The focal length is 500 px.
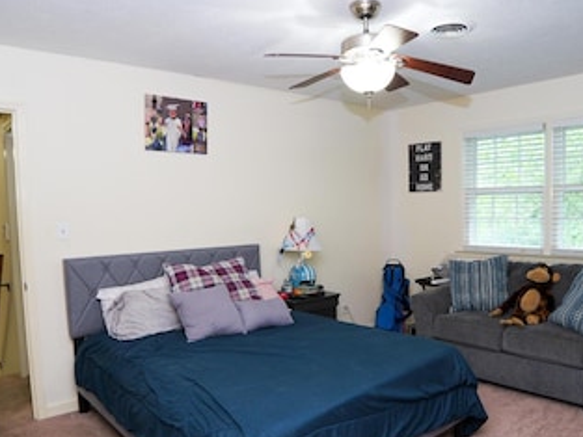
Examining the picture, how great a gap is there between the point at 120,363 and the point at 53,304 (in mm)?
955

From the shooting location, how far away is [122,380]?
2762 millimetres

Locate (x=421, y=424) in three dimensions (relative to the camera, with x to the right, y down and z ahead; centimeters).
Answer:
(68, 107, 248)

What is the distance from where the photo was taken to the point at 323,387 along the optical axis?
7.44 feet

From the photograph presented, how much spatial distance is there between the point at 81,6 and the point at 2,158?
2.28 metres

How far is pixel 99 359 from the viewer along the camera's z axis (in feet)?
10.3

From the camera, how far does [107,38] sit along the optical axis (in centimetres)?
328

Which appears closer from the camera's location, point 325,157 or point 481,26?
point 481,26

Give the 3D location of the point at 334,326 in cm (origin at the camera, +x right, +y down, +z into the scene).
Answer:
(31, 75, 343)

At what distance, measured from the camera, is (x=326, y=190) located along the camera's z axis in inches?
200

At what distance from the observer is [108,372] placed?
2936 millimetres

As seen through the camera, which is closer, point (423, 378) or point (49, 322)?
point (423, 378)

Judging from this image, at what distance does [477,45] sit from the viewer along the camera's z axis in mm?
3359

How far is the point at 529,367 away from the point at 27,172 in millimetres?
3722

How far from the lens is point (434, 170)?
5123mm

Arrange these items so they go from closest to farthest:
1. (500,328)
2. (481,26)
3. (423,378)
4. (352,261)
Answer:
(423,378) < (481,26) < (500,328) < (352,261)

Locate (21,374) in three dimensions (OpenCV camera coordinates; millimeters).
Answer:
(-2317, 1367, 4427)

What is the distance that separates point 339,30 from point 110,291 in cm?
231

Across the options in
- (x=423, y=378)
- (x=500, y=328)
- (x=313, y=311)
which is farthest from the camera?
(x=313, y=311)

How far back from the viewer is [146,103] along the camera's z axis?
395 centimetres

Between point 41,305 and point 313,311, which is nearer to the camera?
point 41,305

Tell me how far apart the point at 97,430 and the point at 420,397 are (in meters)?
2.11

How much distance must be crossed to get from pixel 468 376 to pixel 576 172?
2354 mm
